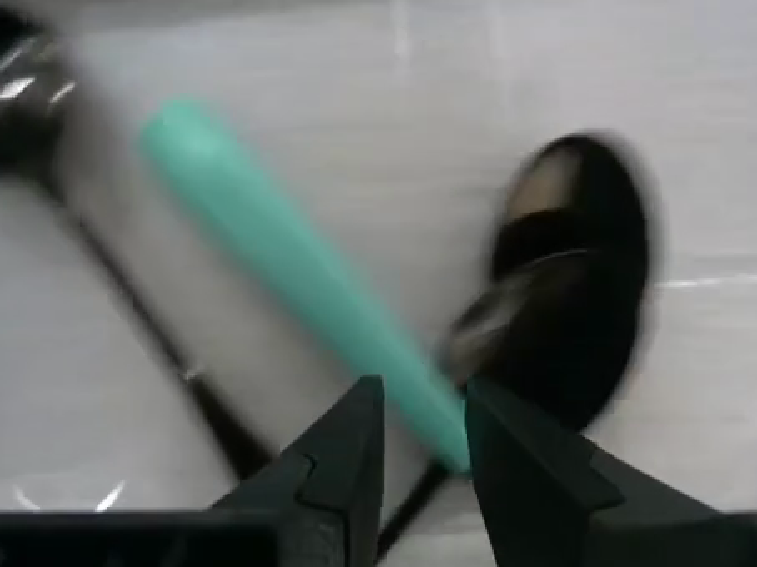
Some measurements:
From which side should air be blown at the thin dark spoon handle near (245, 451) to move it away from the photo's middle, left or right?
right
Bucketing x into two bins where bin 0 is the right half, which does the thin dark spoon handle near (245, 451) fall in, column 0 or column 1?
column 1
A card covers exactly one half of the image, left or right. Which half must it be if the mint-green handle near (224, 189) is hidden?
left
